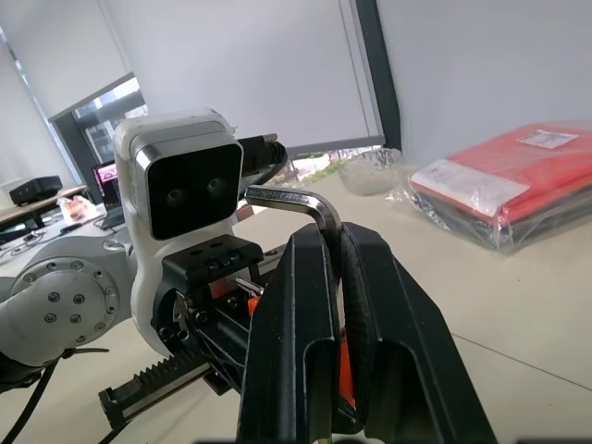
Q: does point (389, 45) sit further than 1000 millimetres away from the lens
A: no
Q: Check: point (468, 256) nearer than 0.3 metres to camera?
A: no
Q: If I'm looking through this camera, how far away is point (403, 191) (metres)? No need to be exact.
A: approx. 0.52 metres
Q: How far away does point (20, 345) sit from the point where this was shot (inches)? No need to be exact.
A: approx. 8 inches
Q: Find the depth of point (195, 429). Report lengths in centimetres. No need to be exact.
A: approx. 28 centimetres
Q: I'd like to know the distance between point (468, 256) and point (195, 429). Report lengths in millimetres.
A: approx. 311 millimetres
